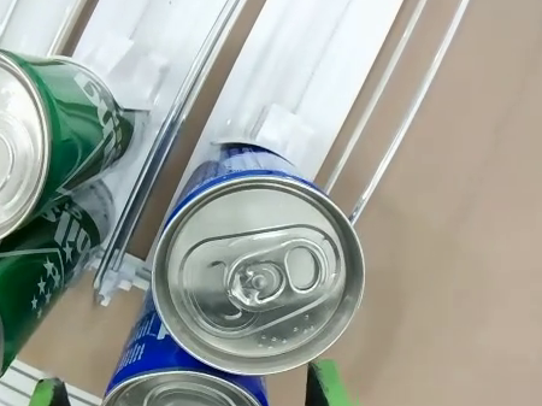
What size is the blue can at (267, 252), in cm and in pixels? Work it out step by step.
Real span ≈ 5.0 cm
Edges: (208, 363), (306, 180)
Span in pixels = √((306 − 208)² + (363 − 180)²) = 208 px
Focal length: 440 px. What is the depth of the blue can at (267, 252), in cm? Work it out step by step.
Distance from the camera = focal length × real span ÷ span in pixels = 440 × 5.0 ÷ 208 = 10.6 cm
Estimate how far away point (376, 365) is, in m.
0.274
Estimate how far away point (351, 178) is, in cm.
23.4
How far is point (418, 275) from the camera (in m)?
0.253
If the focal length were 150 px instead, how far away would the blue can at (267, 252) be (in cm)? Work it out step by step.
Distance from the camera = focal length × real span ÷ span in pixels = 150 × 5.0 ÷ 208 = 3.6 cm
